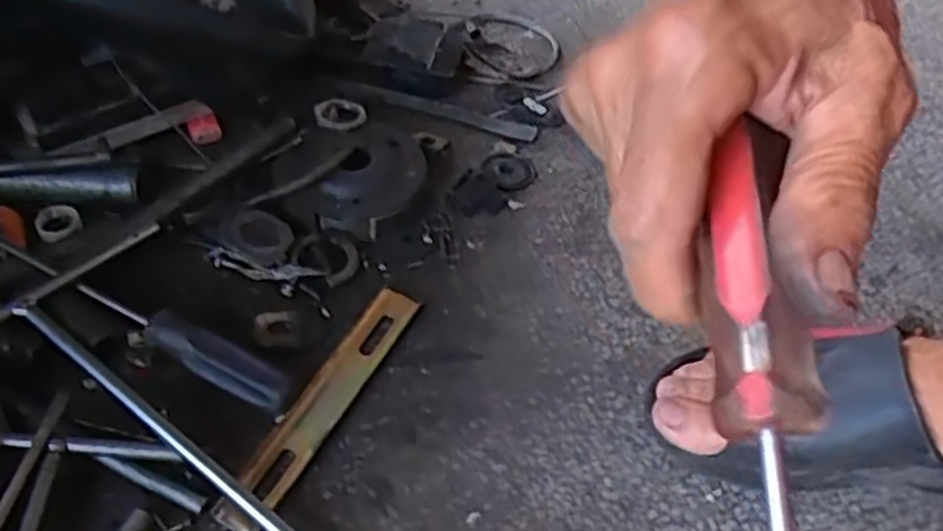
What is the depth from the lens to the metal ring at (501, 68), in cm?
71.4
